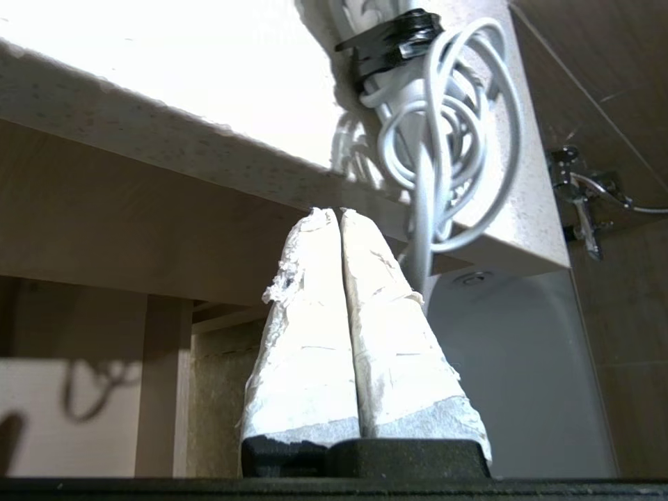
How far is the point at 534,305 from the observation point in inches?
38.65

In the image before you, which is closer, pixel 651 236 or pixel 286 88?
pixel 286 88

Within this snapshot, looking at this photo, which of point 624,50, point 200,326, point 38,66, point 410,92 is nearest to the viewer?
point 38,66

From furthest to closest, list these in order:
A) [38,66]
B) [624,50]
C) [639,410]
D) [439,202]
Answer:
1. [639,410]
2. [624,50]
3. [439,202]
4. [38,66]

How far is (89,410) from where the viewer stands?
2.098 feet

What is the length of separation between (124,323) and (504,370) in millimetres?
712

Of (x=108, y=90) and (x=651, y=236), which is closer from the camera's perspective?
(x=108, y=90)

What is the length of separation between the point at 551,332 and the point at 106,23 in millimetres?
1051

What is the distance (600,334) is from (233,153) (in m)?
1.184

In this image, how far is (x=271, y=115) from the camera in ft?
0.531

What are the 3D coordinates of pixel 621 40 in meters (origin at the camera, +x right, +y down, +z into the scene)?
(0.316, -0.233, 0.518)

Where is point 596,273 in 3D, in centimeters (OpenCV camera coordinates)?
(63.2, 5.7, 113.1)

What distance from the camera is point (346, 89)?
200mm

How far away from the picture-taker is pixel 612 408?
1070 millimetres

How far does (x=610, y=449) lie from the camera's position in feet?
3.384

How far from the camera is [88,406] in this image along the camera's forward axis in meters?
0.639

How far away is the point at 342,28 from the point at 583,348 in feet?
3.510

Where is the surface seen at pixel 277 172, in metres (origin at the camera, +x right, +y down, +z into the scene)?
(-0.022, -0.030, 0.173)

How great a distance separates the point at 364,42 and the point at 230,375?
609mm

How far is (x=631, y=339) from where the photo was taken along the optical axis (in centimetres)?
106.8

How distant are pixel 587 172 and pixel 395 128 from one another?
70.0 cm

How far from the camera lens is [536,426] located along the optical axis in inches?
36.11

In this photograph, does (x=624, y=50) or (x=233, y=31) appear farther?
(x=624, y=50)
